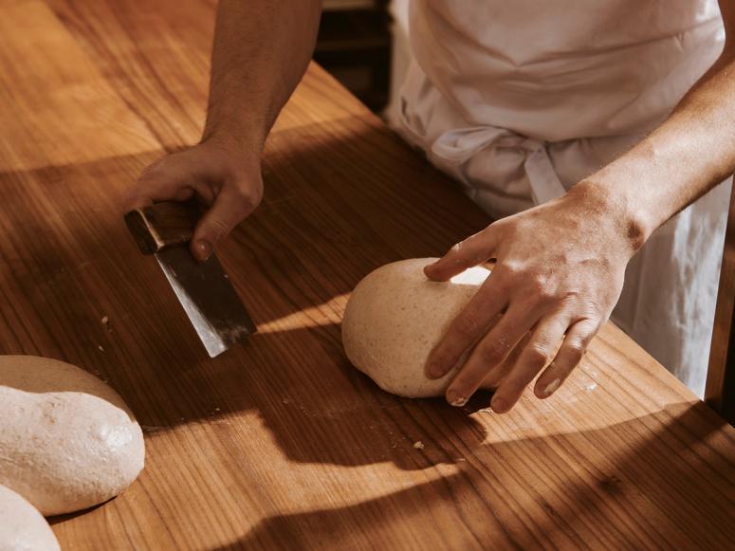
Estimate how far point (622, 198) lies from the dough ball at (403, 324) in the physical scene. Tell me briefly. Best guess: 0.179 meters.
Say the depth of the bench scraper. Answer in a sentence. Its depth is about 1.036 meters.
From where this photo was taken, how far away is the dough ball at (403, 324)? Tell me briefly. Maybe 1.022 meters.
Estimate depth: point (622, 198). Tell me briefly. 0.989 meters from the camera.
From the camera, how far is point (728, 101)? Tell me briefly. 1.028 meters, roughly.
How far off is the bench scraper at (192, 273) from point (728, 101)? Answer in a sentence. The distance is about 0.408 meters.
